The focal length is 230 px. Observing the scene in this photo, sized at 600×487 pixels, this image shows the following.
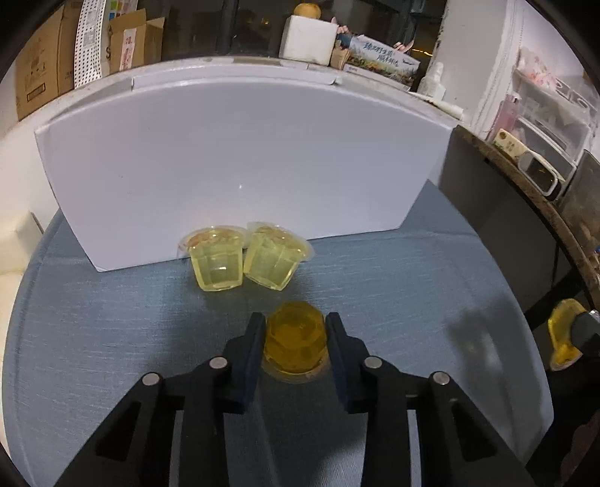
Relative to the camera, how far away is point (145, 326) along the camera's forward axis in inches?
4.66

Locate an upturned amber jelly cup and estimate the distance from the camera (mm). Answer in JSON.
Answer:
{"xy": [294, 343], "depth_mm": 111}

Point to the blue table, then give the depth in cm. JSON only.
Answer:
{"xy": [113, 337], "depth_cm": 10.7}

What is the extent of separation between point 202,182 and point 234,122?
0.124 ft

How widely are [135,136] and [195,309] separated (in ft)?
0.351

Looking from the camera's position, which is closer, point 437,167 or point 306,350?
point 306,350

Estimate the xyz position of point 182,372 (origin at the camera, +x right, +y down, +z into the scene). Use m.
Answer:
(-0.064, 0.064, 0.108)

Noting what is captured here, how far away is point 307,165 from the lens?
0.130 m

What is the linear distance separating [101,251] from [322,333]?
15.6 centimetres

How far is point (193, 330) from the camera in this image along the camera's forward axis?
125 mm

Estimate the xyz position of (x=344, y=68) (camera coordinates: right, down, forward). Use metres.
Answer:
(0.159, -0.624, 0.547)

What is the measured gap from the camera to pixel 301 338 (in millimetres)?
112

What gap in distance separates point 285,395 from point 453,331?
147 millimetres

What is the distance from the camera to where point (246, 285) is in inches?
6.04

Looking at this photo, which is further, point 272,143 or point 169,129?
point 272,143

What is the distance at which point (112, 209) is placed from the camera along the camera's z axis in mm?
102

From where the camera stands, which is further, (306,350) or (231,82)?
(306,350)

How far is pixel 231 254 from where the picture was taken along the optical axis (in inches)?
5.46

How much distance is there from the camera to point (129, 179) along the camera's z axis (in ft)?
0.308
